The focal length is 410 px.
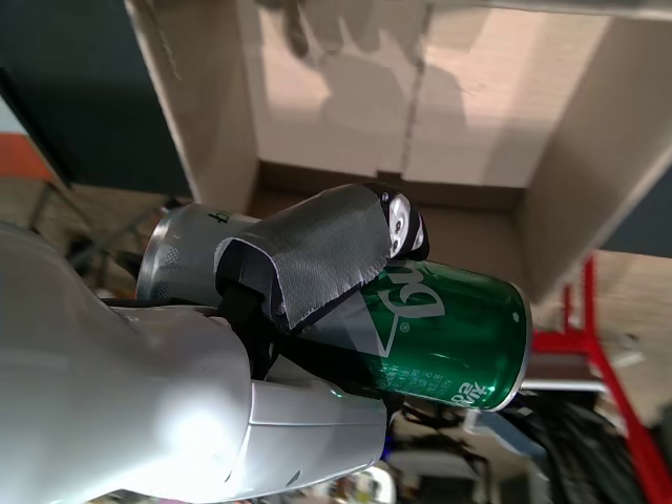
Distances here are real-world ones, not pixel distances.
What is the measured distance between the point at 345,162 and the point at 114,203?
1858mm

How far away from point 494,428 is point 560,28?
114.4 centimetres

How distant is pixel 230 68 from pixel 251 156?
81mm

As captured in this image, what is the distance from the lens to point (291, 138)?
325 mm

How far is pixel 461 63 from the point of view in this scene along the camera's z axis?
263 mm

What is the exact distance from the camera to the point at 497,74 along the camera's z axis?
0.27m

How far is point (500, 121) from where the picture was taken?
29.0cm

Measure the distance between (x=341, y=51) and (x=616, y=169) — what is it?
0.18 meters

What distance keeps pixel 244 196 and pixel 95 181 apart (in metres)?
0.19

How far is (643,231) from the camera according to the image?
1.107 ft

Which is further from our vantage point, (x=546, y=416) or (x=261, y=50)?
(x=546, y=416)

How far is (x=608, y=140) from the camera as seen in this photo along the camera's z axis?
8.33 inches

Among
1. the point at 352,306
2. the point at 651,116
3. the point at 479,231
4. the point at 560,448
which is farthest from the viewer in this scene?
the point at 560,448

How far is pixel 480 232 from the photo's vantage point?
0.33 metres

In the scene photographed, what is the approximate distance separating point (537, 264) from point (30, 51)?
40.5 centimetres

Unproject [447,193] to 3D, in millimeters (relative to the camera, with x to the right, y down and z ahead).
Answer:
(91, -51, 346)

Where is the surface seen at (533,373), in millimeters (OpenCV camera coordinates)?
(496, 303, 1043)

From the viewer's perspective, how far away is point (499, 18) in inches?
9.44

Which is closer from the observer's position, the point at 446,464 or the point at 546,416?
the point at 546,416

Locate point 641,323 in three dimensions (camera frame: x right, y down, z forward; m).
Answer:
(1.211, 0.280, 1.635)

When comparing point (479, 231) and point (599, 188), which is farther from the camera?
point (479, 231)

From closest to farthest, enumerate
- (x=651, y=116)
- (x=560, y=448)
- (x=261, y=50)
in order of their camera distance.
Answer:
(x=651, y=116) → (x=261, y=50) → (x=560, y=448)

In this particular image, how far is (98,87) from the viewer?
325 mm
